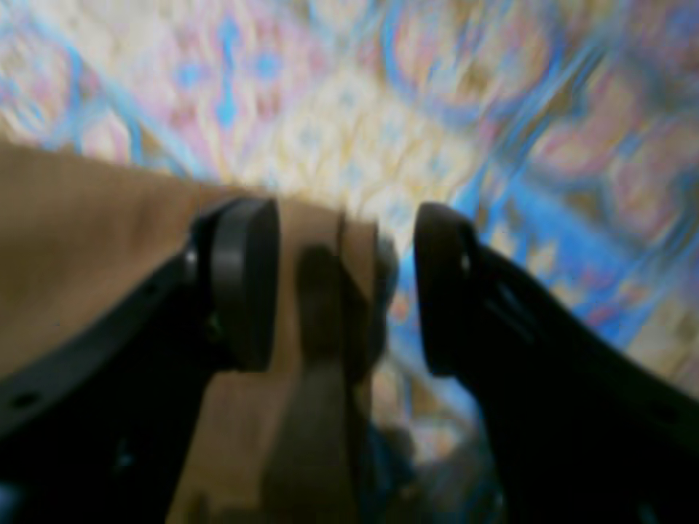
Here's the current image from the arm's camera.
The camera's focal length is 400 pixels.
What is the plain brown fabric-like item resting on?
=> It is resting on a colourful patterned surface.
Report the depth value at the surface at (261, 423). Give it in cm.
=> 16.0 centimetres.
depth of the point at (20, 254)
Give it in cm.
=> 17.6 centimetres.
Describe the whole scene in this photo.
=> Two black gripper fingers reach in from the bottom corners, over the edge of a plain brown item that looks like cloth. Beneath it is a surface with an ornate pattern in blue, pink, cream and yellow. The whole picture is quite blurry.
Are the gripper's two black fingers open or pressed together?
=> The two fingers are open, with a gap between them.
